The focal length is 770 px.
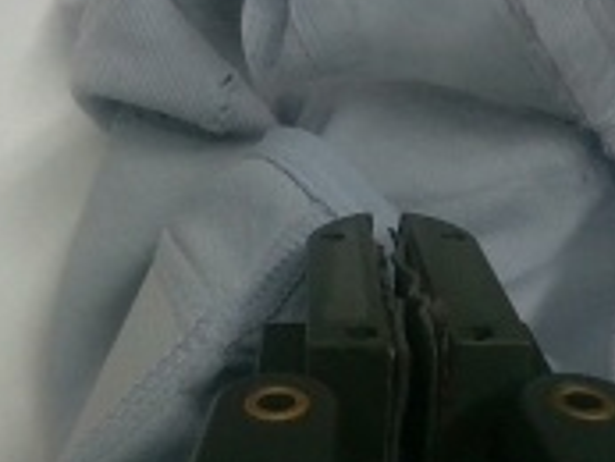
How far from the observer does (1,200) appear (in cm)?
17.6

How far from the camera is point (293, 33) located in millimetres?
153

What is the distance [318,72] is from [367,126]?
1.5cm

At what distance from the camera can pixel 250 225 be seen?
11.9 centimetres

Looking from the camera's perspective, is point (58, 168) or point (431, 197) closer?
point (431, 197)

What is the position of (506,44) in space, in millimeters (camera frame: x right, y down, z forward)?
(36, -34, 141)

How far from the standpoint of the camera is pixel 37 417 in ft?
0.49

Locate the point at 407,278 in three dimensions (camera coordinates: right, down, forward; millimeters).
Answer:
(13, 6, 98)

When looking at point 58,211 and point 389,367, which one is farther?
point 58,211

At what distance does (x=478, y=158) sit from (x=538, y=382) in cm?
9.1

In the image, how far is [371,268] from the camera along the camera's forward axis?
0.10 metres

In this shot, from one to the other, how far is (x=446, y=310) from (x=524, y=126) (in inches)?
3.35

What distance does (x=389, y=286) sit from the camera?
0.324 ft

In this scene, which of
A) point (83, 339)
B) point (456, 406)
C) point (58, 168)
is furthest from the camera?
point (58, 168)

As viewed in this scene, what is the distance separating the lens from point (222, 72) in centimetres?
15.1

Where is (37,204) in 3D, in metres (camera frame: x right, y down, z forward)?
(-0.061, -0.006, 0.176)

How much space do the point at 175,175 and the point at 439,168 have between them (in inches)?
2.12

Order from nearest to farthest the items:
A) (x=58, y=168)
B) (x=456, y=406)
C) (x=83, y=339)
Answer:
(x=456, y=406), (x=83, y=339), (x=58, y=168)

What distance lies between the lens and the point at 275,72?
158 mm

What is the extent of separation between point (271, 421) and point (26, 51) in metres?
0.16

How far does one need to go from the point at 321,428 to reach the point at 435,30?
0.10m

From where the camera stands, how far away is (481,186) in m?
0.16
